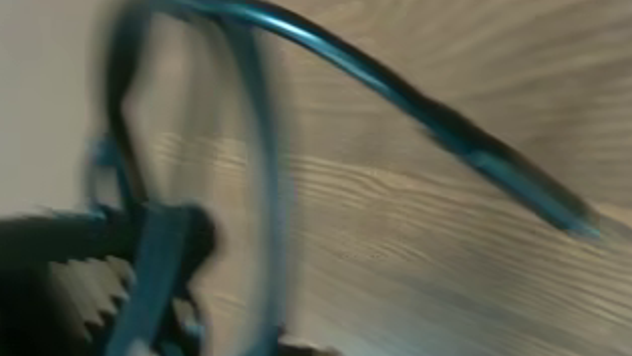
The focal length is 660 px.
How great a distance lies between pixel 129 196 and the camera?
7.94 inches

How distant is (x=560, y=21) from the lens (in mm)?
337

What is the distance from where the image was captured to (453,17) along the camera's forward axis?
408 millimetres

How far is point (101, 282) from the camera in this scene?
0.610ft

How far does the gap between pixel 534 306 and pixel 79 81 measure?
68.6 cm

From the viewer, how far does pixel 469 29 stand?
396mm

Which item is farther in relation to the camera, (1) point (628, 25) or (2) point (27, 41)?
(2) point (27, 41)

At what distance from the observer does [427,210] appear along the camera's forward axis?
43.2 centimetres

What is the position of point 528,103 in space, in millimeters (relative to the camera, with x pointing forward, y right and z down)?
(357, 119, -42)

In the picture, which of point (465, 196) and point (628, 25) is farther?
point (465, 196)

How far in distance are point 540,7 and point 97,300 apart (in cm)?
27.5

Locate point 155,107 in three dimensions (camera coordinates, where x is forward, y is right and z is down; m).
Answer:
(0.896, -0.204, -0.089)

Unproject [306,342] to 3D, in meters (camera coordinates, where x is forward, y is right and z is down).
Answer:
(0.577, -0.007, 0.147)

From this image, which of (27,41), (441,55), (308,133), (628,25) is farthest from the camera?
(27,41)

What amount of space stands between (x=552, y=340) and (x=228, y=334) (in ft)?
1.469

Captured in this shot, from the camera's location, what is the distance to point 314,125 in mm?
552

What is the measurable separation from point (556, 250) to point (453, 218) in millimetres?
83

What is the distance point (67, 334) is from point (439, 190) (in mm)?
285

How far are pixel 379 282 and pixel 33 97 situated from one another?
554 millimetres

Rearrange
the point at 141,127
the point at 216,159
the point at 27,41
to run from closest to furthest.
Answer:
the point at 216,159 → the point at 27,41 → the point at 141,127

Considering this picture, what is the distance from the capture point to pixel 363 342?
0.502 metres

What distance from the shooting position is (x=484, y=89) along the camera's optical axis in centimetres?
38.6

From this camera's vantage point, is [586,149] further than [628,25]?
Yes
